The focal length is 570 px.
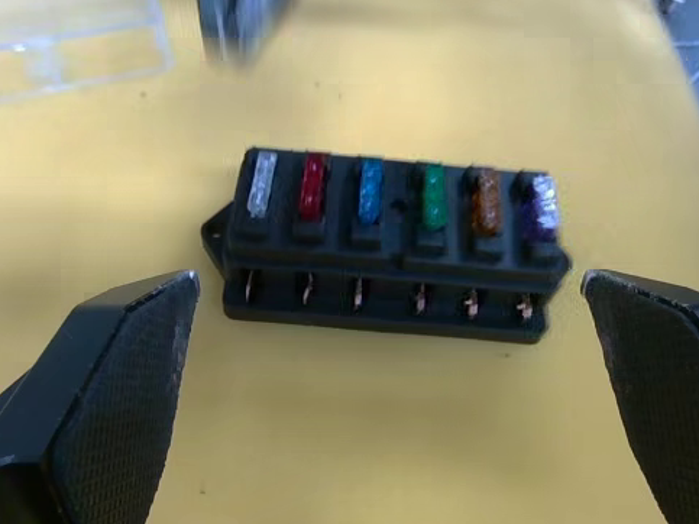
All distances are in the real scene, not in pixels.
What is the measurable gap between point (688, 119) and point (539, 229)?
0.118 m

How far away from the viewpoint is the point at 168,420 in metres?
0.087

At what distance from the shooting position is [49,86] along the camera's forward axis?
20.6 centimetres

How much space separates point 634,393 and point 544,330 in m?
0.075

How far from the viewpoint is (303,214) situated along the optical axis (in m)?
0.148

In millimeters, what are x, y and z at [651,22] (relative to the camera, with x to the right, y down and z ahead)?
(136, -108, 252)

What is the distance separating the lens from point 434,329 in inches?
6.51

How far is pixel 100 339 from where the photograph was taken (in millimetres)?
68

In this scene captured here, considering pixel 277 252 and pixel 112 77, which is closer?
pixel 277 252

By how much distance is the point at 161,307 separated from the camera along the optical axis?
0.084 metres

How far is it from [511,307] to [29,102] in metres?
0.183

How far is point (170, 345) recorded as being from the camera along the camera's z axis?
0.088m

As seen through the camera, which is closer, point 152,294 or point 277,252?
point 152,294

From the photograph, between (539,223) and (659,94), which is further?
(659,94)

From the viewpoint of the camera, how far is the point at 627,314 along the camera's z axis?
90mm

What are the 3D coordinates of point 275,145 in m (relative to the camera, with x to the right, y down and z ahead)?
(-0.027, -0.042, 0.199)

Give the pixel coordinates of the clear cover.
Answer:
(25, 32)
